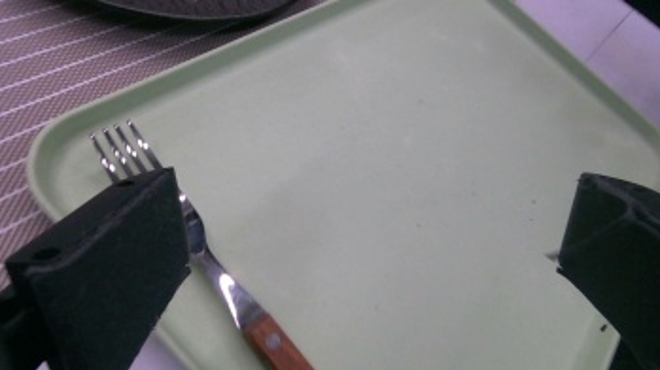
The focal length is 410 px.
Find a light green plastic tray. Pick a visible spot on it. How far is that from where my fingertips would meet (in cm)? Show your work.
Where the fingertips would meet: pixel (364, 209), depth ≈ 10.8 cm
Light green plastic tray: pixel (381, 136), depth ≈ 24.8 cm
Forward = object depth - fingertip depth = 24.8 - 10.8 = 14.0 cm
Right of the fingertips ≈ 1.6 cm
Down from the fingertips ≈ -5.0 cm
Total distance = √(forward² + right² + down²) = √(14.0² + 1.6² + (-5.0)²) = 15.0 cm
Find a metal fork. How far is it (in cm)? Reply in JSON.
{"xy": [127, 155], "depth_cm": 18.9}
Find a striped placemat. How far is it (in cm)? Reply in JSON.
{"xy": [44, 53], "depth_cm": 20.1}
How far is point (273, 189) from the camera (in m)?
0.207
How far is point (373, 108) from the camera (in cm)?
25.6
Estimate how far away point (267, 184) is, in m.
0.207
